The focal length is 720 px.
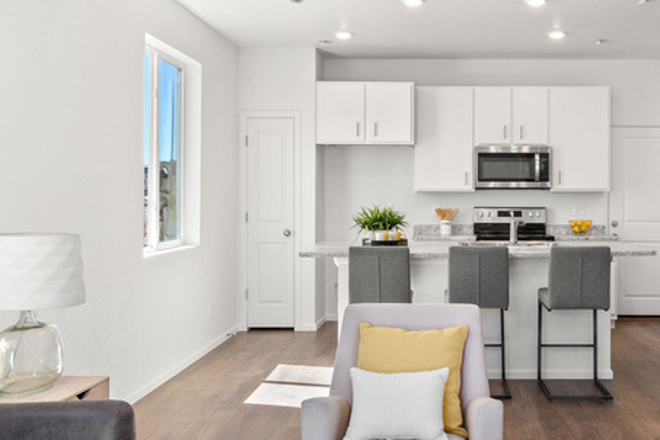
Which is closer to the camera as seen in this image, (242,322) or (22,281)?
(22,281)

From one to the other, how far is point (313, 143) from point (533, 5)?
8.20ft

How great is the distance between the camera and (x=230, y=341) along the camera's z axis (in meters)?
6.47

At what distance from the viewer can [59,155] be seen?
384 cm

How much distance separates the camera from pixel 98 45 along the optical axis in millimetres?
4234

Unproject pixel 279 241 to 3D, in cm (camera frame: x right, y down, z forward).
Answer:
(-44, 19, 687)

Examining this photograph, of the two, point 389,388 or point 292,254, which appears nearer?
point 389,388

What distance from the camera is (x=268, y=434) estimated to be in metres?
3.96

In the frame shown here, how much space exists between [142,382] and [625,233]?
187 inches

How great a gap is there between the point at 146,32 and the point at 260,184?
7.43 ft

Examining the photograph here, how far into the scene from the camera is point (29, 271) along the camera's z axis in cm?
265

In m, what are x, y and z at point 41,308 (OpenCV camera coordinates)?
(-0.95, 0.30, 2.62)

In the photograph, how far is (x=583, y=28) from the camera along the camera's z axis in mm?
5795

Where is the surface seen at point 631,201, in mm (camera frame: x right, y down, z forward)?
(3065, -186, 6942)

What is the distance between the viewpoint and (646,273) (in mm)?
6954

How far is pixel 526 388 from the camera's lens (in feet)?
15.4

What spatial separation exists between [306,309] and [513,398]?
272 centimetres

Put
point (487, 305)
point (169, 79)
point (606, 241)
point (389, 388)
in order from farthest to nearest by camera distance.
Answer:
point (606, 241) > point (169, 79) > point (487, 305) > point (389, 388)

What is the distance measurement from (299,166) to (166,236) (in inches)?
63.5

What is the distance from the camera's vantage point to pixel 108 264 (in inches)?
173

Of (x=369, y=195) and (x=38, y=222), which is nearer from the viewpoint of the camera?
(x=38, y=222)

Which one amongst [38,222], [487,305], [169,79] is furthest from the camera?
[169,79]

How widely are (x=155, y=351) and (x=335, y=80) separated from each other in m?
3.37
